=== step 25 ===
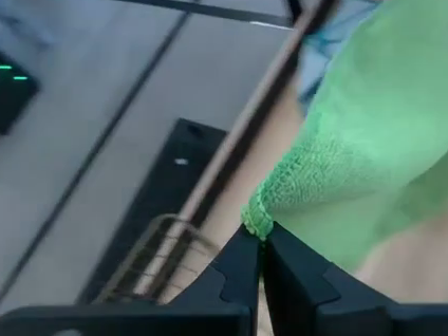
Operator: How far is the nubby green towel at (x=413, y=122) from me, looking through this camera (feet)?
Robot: 0.6
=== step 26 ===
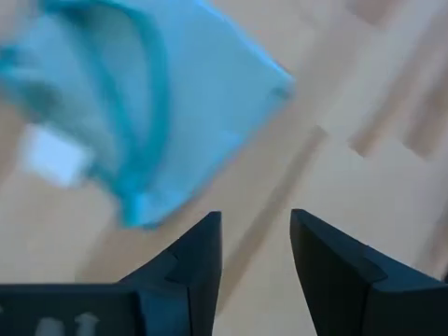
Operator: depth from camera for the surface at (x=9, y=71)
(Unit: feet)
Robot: 0.8
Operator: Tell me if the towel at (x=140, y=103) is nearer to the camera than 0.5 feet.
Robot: no
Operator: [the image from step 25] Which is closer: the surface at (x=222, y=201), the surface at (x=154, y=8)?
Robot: surface at (x=222, y=201)
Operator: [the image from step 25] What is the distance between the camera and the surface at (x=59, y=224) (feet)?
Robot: 6.3
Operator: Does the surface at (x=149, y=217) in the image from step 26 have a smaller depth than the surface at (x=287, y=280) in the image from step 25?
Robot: no
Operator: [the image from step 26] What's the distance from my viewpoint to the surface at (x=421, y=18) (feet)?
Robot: 0.8
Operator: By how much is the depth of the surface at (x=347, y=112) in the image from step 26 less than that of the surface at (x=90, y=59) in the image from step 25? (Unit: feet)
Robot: 7.2
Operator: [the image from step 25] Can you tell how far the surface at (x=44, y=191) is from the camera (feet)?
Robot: 6.9
